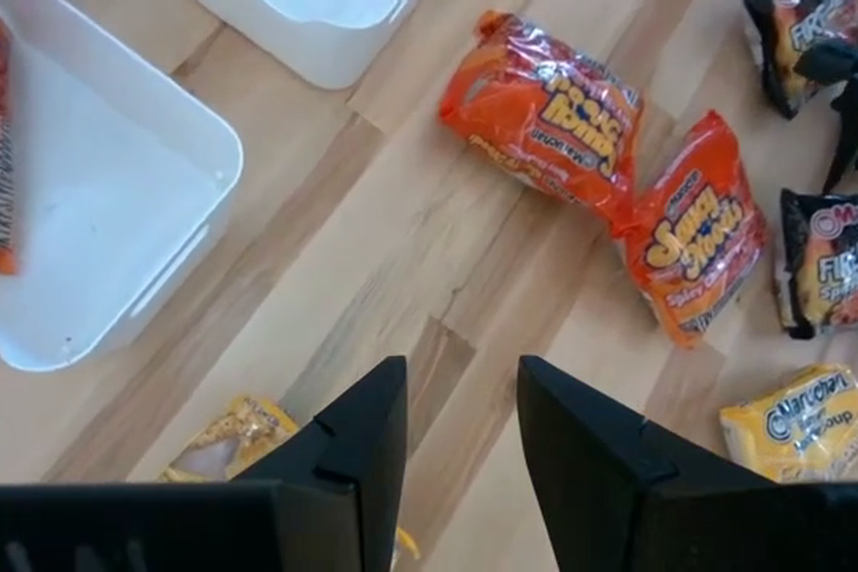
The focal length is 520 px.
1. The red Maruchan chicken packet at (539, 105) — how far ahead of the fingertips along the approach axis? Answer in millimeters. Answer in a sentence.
Along the gripper's pointing direction, the red Maruchan chicken packet at (539, 105) lies ahead of the fingertips by 257 mm.
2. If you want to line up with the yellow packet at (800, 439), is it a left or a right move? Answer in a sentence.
From the hand's current position, the yellow packet at (800, 439) is to the right.
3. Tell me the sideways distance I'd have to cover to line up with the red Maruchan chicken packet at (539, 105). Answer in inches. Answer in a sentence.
The lateral shift required before the jaws line up with the red Maruchan chicken packet at (539, 105) is 2.7 in to the right.
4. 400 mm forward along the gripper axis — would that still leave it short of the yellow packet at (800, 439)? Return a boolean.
False
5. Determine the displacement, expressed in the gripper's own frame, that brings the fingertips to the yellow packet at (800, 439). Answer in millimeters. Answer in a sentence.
Using the gripper's own axes, the move from the fingertips to the yellow packet at (800, 439) is 262 mm to the right, 166 mm down and 207 mm forward.
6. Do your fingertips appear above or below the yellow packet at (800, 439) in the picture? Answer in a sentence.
The fingertips appear above the yellow packet at (800, 439) in the picture.
